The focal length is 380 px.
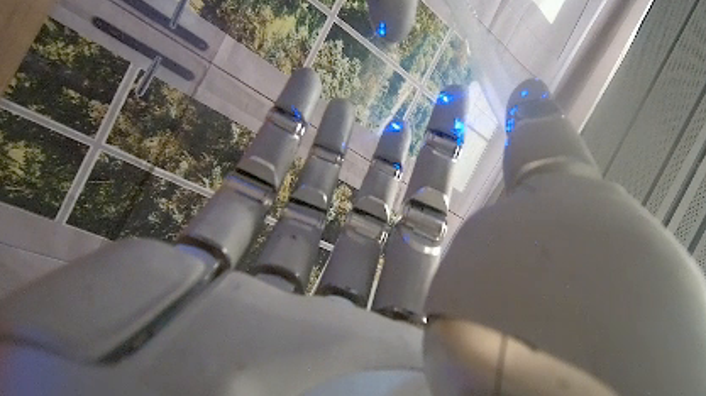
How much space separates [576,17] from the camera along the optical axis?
76.1 cm

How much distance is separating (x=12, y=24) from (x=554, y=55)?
858 mm

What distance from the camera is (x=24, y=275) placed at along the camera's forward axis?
0.584m

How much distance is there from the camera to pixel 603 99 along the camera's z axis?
5.075ft

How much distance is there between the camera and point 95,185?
22.96 inches

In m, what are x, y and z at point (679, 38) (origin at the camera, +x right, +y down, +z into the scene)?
(1.311, -0.593, 1.373)

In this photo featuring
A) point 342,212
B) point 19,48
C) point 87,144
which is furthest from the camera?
point 342,212

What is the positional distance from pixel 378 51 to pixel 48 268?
577 mm

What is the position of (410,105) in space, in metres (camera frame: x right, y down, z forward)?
(0.112, -0.159, 0.703)

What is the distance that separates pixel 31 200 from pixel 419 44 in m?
0.616

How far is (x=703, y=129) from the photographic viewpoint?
45.81 inches

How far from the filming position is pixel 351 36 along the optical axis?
0.642 meters

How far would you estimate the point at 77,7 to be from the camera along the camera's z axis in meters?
0.528

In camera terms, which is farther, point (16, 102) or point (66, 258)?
point (66, 258)

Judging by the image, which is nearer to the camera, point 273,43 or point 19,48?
point 19,48

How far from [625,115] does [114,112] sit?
66.29 inches

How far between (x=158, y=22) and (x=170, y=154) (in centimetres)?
16.7

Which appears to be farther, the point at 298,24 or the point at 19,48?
the point at 298,24

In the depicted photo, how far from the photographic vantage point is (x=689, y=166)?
114.9 cm

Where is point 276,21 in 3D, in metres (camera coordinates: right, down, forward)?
(-0.111, -0.249, 0.603)

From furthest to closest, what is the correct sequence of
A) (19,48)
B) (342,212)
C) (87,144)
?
(342,212)
(87,144)
(19,48)

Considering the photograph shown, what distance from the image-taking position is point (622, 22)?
2.572ft

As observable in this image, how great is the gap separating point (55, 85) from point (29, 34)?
59mm
